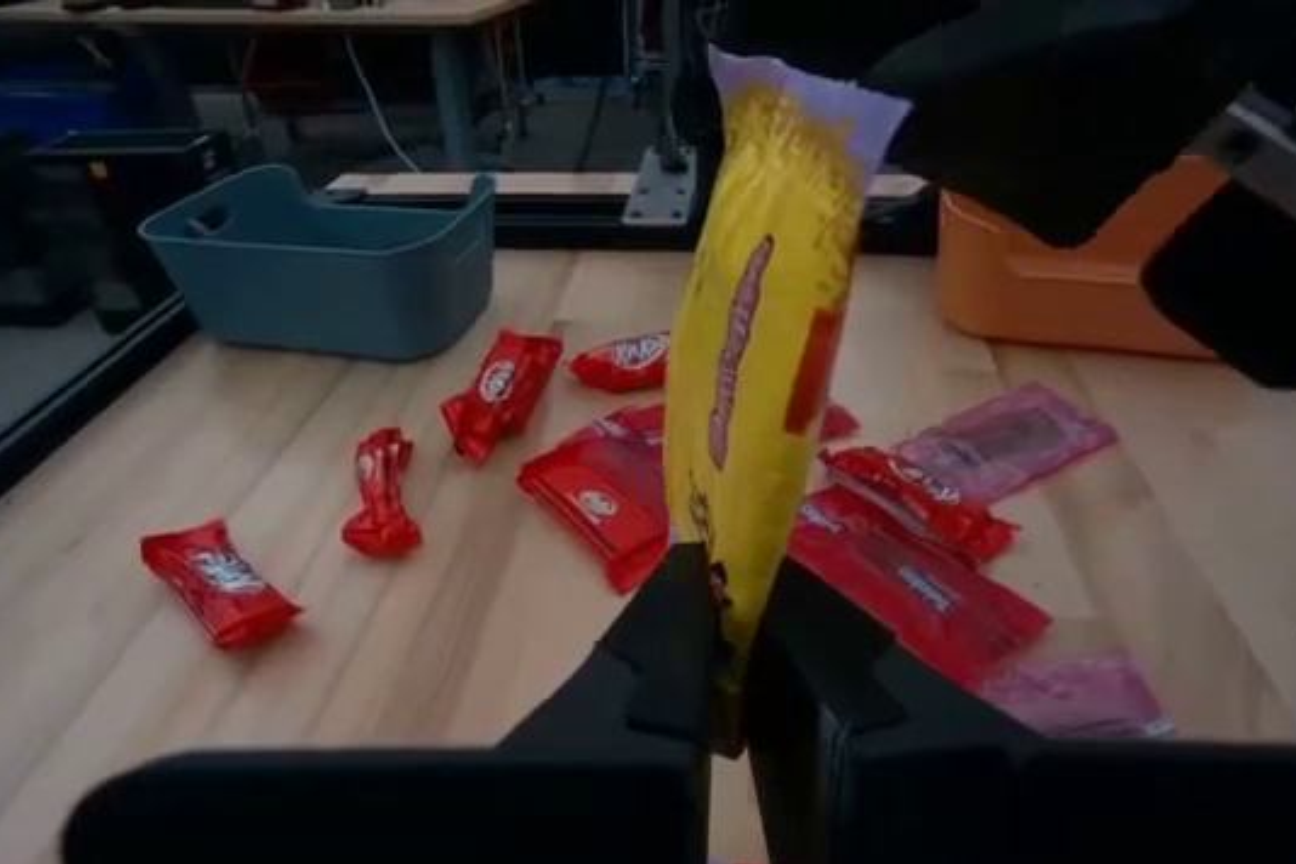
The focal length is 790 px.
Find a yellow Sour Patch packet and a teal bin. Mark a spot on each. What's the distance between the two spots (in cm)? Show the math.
Yellow Sour Patch packet: pixel (811, 124), depth ≈ 8.1 cm
Teal bin: pixel (304, 275), depth ≈ 45.5 cm
Offset across the image ≈ 22.1 cm
Depth offset = 45.5 - 8.1 = 37.4 cm
Straight-line distance = √(offset across the image² + depth offset²) = √(22.1² + 37.4²) = 43.4 cm
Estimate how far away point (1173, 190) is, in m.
0.510
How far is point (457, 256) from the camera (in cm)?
48.1
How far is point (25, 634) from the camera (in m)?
0.325
